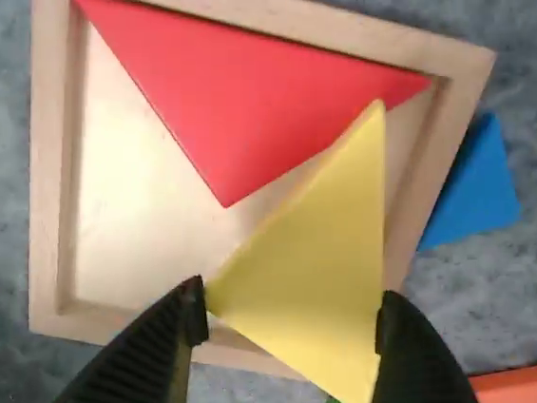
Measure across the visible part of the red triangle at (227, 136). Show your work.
Actual size ~ 4.7 cm
Endpoints: (213, 193), (254, 33)
Size in the image = sqrt((254 - 213)**2 + (193 - 33)**2) = 165 px
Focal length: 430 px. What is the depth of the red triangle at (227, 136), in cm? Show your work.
Distance = focal length * actual size / size in the image = 430 * 4.7 / 165 = 12.2 cm
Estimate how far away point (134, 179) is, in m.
0.142
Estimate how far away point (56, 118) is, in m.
0.128
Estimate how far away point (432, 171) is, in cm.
13.0
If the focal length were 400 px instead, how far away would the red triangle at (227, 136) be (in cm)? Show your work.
Distance = focal length * actual size / size in the image = 400 * 4.7 / 165 = 11.4 cm
